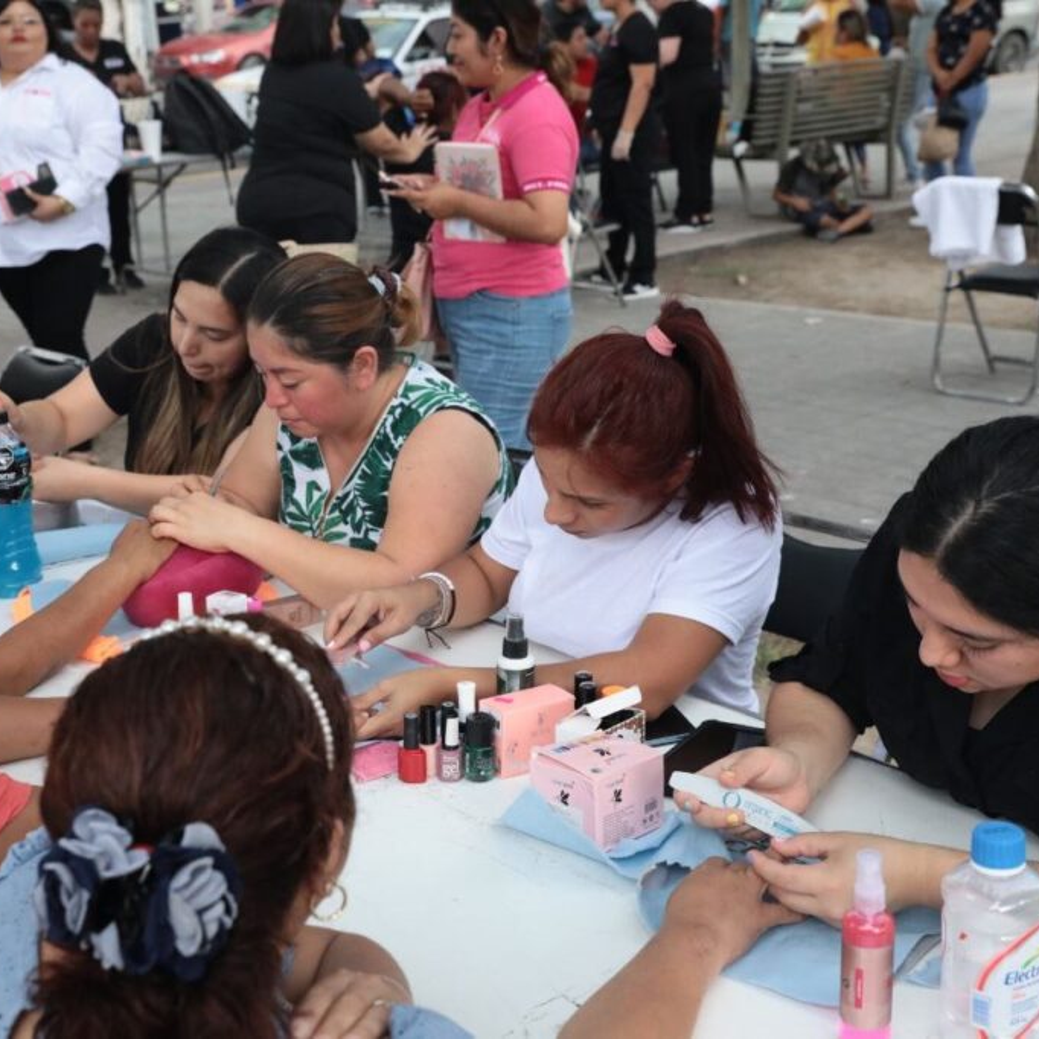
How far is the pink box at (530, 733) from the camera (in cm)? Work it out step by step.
Edge pixels: (481, 710), (565, 689)
Actual size across the line of sight ≈ 12.0 cm
Size in the image = sqrt((565 - 481)^2 + (710 - 689)^2) = 87 px
Focal length ≈ 1580 px
Depth = focal length * actual size / size in the image = 1580 * 12.0 / 87 = 217.9 cm
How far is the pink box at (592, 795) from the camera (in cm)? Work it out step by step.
Edge pixels: (531, 784), (664, 784)
Actual size across the line of sight ≈ 16.8 cm
Size in the image = 664 - 531 = 133 px
Depth = focal length * actual size / size in the image = 1580 * 16.8 / 133 = 199.6 cm
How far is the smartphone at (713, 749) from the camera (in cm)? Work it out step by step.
Edge pixels: (665, 786), (765, 732)
Actual size across the line of sight ≈ 15.9 cm
Size in the image = sqrt((765 - 665)^2 + (786 - 732)^2) = 114 px
Depth = focal length * actual size / size in the image = 1580 * 15.9 / 114 = 220.4 cm
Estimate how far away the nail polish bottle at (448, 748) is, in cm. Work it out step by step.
Edge pixels: (449, 715), (449, 782)
Actual size across the line of sight ≈ 9.2 cm
Size in the image = 782 - 715 = 67 px
Depth = focal length * actual size / size in the image = 1580 * 9.2 / 67 = 217.0 cm
